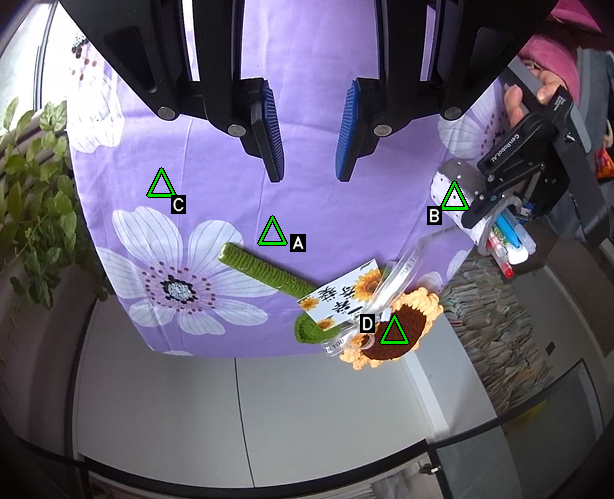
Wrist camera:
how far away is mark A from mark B Around 0.198 meters.
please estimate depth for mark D Around 0.340 meters.
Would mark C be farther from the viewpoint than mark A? No.
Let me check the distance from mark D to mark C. Around 0.371 meters.
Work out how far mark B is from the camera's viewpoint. Around 0.215 meters.
